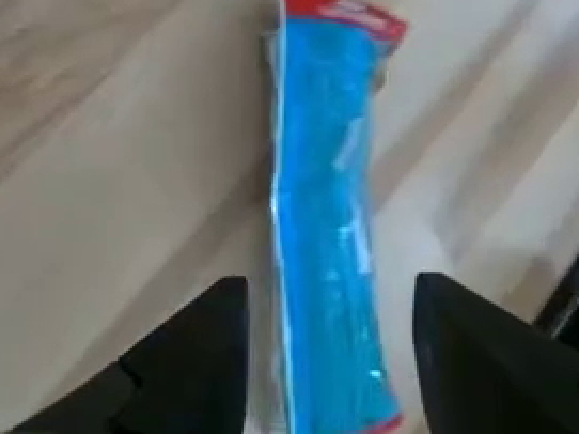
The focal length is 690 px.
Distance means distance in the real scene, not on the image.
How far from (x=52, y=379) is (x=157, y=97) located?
0.073 metres

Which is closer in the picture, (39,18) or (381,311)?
(39,18)

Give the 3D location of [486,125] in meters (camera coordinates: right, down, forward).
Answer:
(0.068, -0.032, 0.241)

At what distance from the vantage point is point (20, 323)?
0.528 feet

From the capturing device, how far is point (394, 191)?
0.734 ft

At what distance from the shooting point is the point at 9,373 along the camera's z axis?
0.162 metres

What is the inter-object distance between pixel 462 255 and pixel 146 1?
14.5 cm

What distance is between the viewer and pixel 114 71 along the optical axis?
161 millimetres

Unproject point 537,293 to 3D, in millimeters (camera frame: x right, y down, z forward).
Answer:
(99, 31, 280)

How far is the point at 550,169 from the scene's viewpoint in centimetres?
26.8

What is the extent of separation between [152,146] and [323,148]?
0.044 m

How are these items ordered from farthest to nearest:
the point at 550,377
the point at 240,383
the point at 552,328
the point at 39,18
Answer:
the point at 552,328 → the point at 39,18 → the point at 240,383 → the point at 550,377

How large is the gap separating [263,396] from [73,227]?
81 millimetres

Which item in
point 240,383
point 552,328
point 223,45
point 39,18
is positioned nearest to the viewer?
point 240,383

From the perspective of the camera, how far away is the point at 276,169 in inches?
6.85

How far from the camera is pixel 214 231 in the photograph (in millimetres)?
187

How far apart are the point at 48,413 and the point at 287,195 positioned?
116 millimetres

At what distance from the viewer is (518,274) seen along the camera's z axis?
27.1 cm

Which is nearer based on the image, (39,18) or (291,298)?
(39,18)

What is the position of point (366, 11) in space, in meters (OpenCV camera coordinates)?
(0.020, -0.053, 0.177)

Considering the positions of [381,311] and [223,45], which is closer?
[223,45]

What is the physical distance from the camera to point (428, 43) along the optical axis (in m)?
0.217

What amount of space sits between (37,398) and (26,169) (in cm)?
5.6
